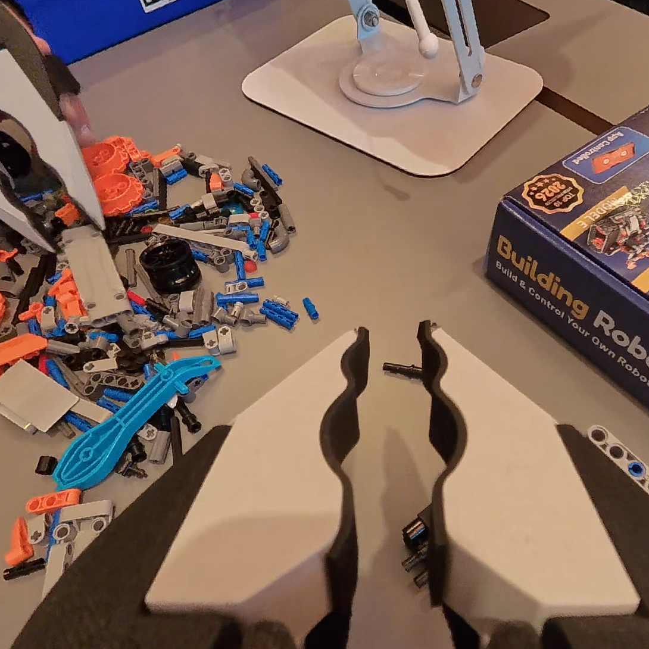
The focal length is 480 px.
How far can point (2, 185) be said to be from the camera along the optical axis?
13.16 inches

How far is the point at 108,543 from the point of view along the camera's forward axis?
73mm

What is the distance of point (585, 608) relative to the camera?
0.178 ft

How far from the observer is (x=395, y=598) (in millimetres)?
195

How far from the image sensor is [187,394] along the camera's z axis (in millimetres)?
275

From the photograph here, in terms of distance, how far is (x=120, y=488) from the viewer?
0.253 metres

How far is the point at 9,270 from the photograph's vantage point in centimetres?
36.0

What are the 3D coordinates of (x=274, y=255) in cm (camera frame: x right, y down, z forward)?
(-2.9, -4.2, 33.6)

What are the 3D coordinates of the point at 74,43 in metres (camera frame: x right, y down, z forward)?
(-0.224, -0.256, 0.525)

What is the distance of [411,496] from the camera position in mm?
221

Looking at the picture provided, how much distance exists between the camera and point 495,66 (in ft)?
1.402

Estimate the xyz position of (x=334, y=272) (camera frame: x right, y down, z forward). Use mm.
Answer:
(11, -31, 319)

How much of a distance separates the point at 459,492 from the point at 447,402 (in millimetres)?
26
